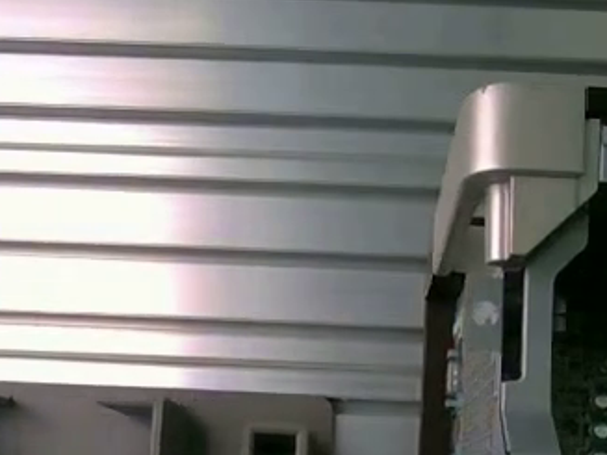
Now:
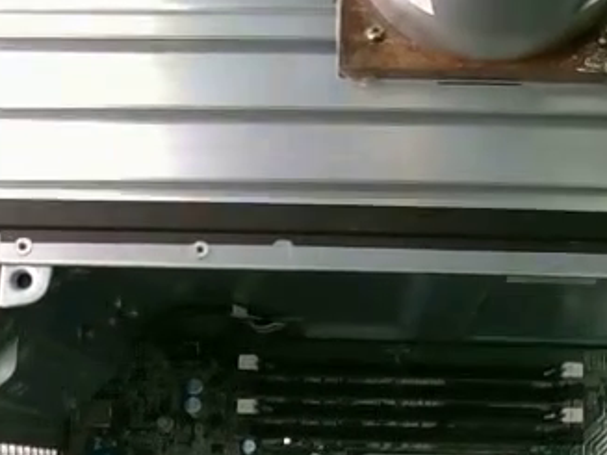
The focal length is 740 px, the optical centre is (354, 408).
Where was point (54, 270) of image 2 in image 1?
out of view
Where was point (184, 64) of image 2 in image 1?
[514, 18]
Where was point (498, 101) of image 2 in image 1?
out of view
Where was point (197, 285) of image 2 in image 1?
out of view
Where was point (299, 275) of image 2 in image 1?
out of view
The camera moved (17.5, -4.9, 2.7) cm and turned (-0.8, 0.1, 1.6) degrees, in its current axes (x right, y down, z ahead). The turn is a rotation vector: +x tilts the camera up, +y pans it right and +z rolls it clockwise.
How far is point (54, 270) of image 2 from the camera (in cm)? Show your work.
Same point in image 1: out of view, so can't triangulate
Depth by eye ≈ 20.6 cm
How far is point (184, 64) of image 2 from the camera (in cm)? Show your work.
Same point in image 1: (514, 18)
Lens distortion: small
Without the rotation = (514, 18) rotated by (0.8, -0.1, -1.6) degrees = (503, 1)
Shift in x = 503 - 184 = 319 px
Pixels from centre = 503 - 354 = 149 px
Depth = (focal length * move right - pixels from centre * move ahead) / shift = (740 * 17.5 - 149 * 2.7) / 319 = (12950 - 402.3) / 319 = 12547.7 / 319 = 39.3 cm
